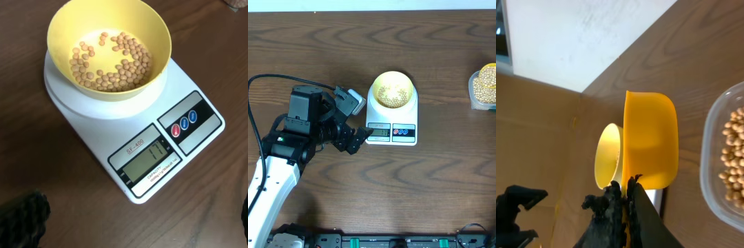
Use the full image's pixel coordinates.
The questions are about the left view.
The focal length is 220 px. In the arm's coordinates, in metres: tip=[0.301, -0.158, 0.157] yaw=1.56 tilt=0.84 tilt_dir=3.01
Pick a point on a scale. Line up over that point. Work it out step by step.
Scale: at (153, 144)
Where the gripper would land: (125, 209)
Gap right in the picture ≈ 0.026 m
Gap up in the picture ≈ 0.069 m
Picture right, in the arm's axes = (cos(yaw), sin(yaw)) = (cos(1.56), sin(1.56)) = (0.011, 1.000)
Picture up, in the arm's axes = (-sin(yaw), cos(yaw)) = (-1.000, 0.011)
Move = gap right × picture right + gap up × picture up = 0.026 × (0.011, 1.000) + 0.069 × (-1.000, 0.011) = (-0.069, 0.027) m
New position = tip + move = (0.301, -0.158) + (-0.069, 0.027) = (0.232, -0.131) m
Distance to move = √((-0.069)² + 0.027²) = 0.074 m
Lined up already (within 0.02 m)? 0.074 ≥ 0.02, so no
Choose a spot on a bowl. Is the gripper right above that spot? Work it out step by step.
Bowl: at (109, 41)
Where the gripper would land: (125, 209)
Gap right in the picture ≈ -0.031 m
Gap up in the picture ≈ 0.184 m
Picture right, in the arm's axes = (cos(yaw), sin(yaw)) = (cos(1.56), sin(1.56)) = (0.011, 1.000)
Picture up, in the arm's axes = (-sin(yaw), cos(yaw)) = (-1.000, 0.011)
Move = gap right × picture right + gap up × picture up = -0.031 × (0.011, 1.000) + 0.184 × (-1.000, 0.011) = (-0.184, -0.029) m
New position = tip + move = (0.301, -0.158) + (-0.184, -0.029) = (0.117, -0.187) m
Distance to move = √((-0.184)² + (-0.029)²) = 0.186 m
Lined up (within 0.02 m)? 0.186 ≥ 0.02, so no
